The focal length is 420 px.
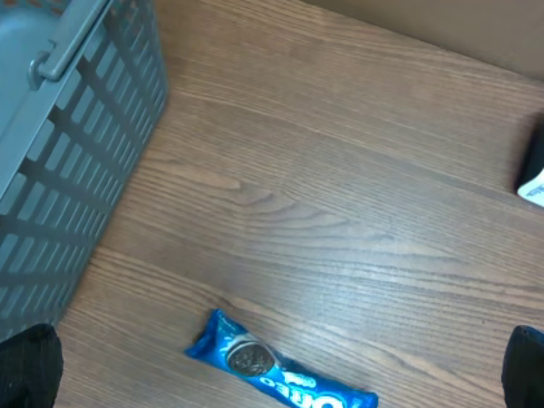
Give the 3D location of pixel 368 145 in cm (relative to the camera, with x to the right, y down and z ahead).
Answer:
(11.6, -7.0, 50.3)

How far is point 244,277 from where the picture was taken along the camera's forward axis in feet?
1.54

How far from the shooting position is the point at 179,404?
1.452 feet

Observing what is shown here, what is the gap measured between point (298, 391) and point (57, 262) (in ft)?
0.83

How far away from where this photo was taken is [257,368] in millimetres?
416

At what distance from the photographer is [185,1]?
1.753 feet

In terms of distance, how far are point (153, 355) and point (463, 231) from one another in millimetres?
375

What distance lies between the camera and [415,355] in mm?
459

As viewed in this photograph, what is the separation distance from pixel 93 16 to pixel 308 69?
0.33 m

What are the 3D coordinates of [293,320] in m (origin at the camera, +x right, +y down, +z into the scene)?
(0.024, 0.128, 0.462)

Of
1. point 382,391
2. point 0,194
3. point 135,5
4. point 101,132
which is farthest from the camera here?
point 382,391

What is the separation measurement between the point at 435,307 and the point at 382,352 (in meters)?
0.08

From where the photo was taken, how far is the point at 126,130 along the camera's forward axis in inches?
15.08

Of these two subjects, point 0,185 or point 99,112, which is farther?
point 99,112

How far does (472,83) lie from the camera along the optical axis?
0.52 metres

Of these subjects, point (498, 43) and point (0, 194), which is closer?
point (0, 194)

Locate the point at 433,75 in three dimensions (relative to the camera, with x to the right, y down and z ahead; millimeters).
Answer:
(203, -161, 523)

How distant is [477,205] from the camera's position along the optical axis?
49.4 cm

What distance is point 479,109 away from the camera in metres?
0.52

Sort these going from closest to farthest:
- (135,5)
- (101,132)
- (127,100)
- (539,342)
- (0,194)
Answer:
(539,342) → (0,194) → (135,5) → (101,132) → (127,100)

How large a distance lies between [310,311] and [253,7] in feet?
1.26

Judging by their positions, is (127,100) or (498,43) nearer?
(127,100)

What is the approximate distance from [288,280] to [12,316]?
26.3 cm
